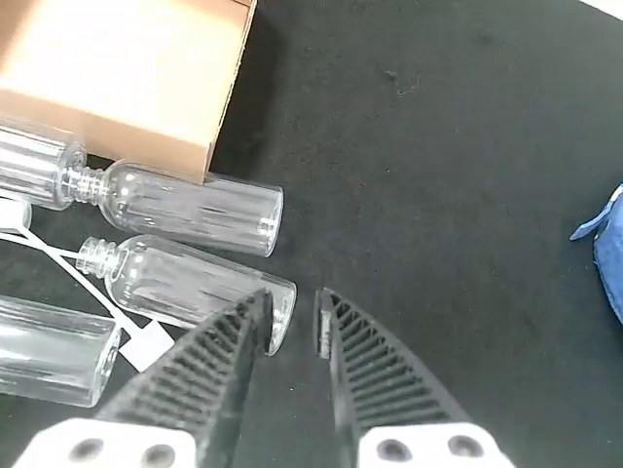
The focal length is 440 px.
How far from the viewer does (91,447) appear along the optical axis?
0.076 meters

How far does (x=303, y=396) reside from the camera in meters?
0.256

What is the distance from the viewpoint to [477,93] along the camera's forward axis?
339mm

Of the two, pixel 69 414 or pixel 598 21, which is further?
pixel 598 21

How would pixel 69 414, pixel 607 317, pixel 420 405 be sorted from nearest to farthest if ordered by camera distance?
pixel 420 405
pixel 69 414
pixel 607 317

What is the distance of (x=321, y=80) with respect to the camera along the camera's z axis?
1.025 feet

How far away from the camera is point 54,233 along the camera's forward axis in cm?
24.3

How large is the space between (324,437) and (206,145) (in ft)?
0.573

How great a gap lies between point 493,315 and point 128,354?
0.748 feet

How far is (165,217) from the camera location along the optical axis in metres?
0.236

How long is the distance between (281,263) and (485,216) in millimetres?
153

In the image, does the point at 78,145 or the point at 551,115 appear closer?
the point at 78,145

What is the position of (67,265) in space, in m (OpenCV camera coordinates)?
(-0.128, 0.019, 0.239)

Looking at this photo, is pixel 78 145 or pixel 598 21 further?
pixel 598 21

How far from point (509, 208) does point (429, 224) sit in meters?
0.067

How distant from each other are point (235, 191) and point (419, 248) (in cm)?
13.1

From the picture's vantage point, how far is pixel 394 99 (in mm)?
320

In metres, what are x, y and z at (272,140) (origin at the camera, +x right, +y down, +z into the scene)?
(-0.022, -0.059, 0.292)

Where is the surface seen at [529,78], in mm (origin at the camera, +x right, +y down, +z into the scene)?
(178, -121, 354)

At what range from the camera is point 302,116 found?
0.993 feet

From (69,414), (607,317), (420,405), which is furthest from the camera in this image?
(607,317)

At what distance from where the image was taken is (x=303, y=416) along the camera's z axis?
0.830ft

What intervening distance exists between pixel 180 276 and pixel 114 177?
0.208ft
